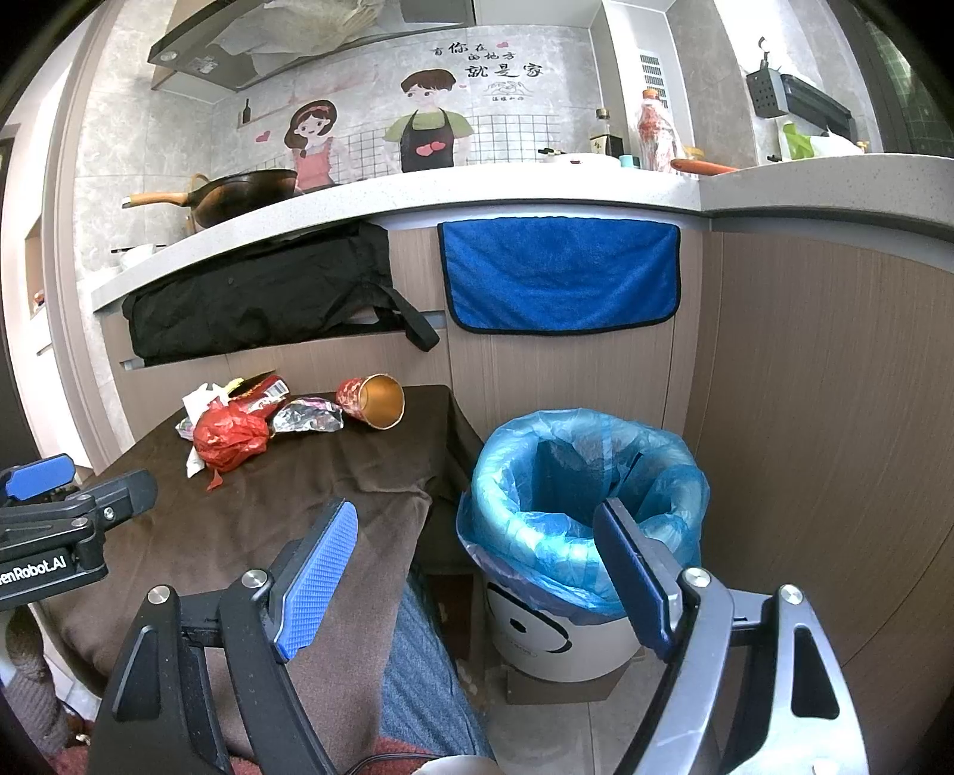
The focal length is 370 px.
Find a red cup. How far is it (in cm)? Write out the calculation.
Pixel: (372, 399)
Edges: (343, 382), (403, 413)
Size in the image = sqrt((403 - 343)^2 + (413 - 382)^2) = 68 px
Real size: about 9.0 cm
Depth = focal length * real size / size in the image = 370 * 9.0 / 68 = 49.0 cm
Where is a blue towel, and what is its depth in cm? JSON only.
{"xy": [514, 275], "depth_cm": 49.3}
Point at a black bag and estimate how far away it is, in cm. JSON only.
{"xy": [296, 289], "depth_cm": 51.7}
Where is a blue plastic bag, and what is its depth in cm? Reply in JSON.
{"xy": [544, 469], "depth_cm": 40.3}
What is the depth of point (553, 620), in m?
0.296
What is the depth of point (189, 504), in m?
0.316
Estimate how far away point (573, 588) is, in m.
0.252
